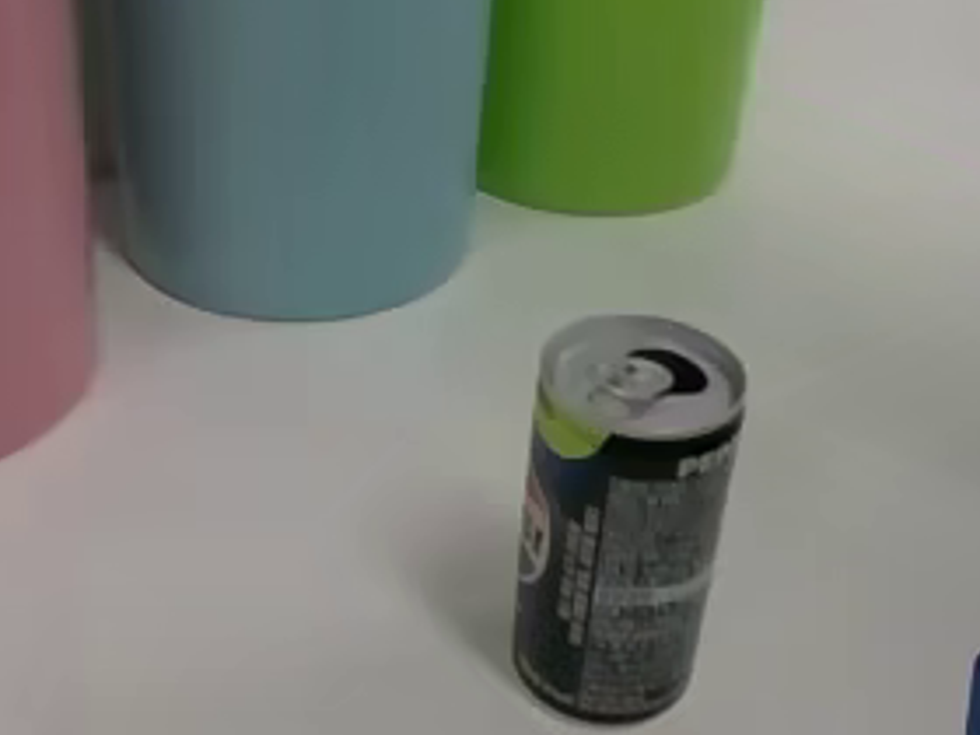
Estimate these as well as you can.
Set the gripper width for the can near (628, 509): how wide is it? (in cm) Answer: 5.0 centimetres.
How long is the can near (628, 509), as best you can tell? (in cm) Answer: 11.1 centimetres.
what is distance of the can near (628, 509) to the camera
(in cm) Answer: 33.8 centimetres.
